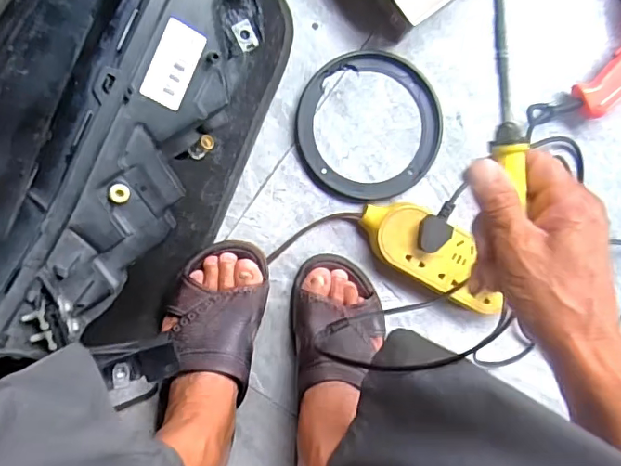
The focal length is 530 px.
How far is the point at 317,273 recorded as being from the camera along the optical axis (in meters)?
0.56

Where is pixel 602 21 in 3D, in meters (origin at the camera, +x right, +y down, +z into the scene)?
(0.327, -0.236, 0.589)

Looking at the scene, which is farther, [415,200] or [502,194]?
[415,200]

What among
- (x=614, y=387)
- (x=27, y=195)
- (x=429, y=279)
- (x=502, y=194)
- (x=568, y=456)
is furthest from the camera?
(x=429, y=279)

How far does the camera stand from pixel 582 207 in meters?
0.31

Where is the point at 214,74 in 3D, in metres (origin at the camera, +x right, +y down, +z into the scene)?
(-0.075, -0.124, 0.413)

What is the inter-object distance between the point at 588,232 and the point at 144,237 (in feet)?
1.03

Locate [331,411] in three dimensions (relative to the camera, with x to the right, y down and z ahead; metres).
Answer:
(0.020, 0.167, 0.494)

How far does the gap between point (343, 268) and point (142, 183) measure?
0.820ft

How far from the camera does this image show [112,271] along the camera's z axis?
417mm

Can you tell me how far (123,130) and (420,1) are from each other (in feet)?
1.16

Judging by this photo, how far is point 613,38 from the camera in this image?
587 mm

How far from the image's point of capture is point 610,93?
0.56 meters

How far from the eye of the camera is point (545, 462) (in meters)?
0.24

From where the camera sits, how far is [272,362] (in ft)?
1.92

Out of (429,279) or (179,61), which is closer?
(179,61)

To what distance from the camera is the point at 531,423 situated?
0.26m

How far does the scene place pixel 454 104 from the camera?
1.912 feet

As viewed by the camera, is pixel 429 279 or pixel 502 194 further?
pixel 429 279

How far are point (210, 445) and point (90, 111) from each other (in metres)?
0.30

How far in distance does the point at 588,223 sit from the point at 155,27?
0.32 metres

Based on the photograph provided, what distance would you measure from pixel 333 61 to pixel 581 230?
34.4cm

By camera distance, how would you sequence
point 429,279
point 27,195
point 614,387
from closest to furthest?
point 614,387 → point 27,195 → point 429,279
